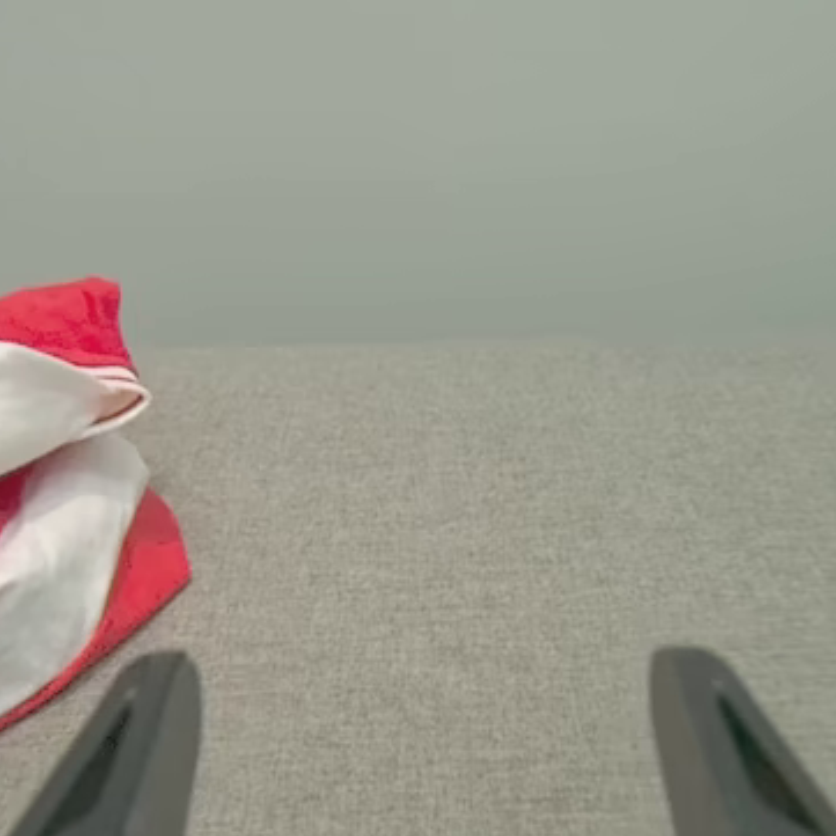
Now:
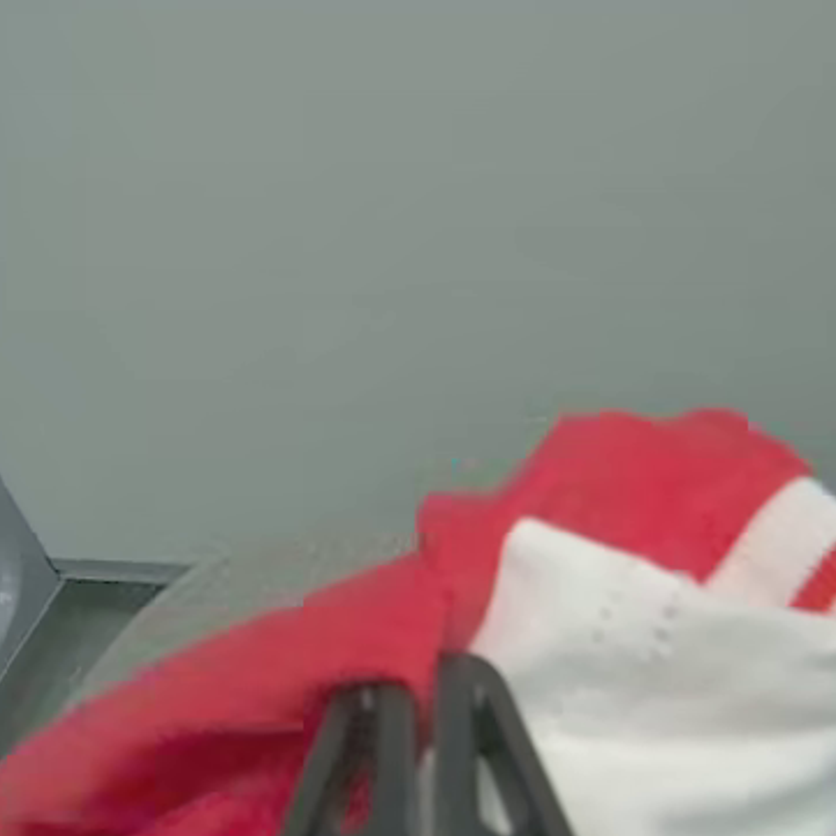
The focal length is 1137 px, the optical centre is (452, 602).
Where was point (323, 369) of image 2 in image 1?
out of view
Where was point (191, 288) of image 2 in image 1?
out of view
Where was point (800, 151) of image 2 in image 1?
[230, 190]
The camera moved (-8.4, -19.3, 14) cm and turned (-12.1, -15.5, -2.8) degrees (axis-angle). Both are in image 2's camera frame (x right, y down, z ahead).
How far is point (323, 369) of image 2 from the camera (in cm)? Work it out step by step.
In image 1: out of view, so can't triangulate
Depth by eye ≈ 61.1 cm
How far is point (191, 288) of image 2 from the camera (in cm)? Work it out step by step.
In image 1: out of view, so can't triangulate
Depth by eye ≈ 59.1 cm
